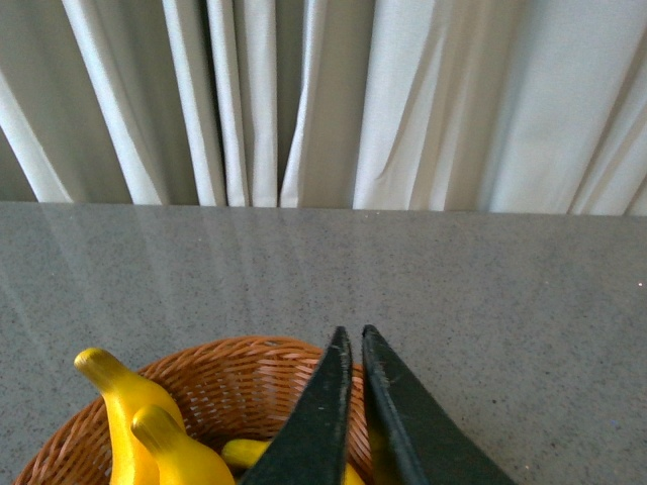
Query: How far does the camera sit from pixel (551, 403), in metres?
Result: around 0.318 metres
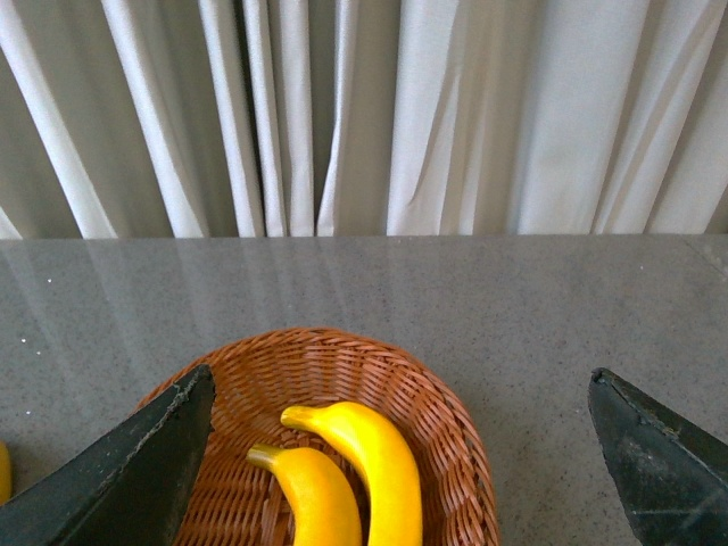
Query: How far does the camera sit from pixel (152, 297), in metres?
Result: around 0.539 metres
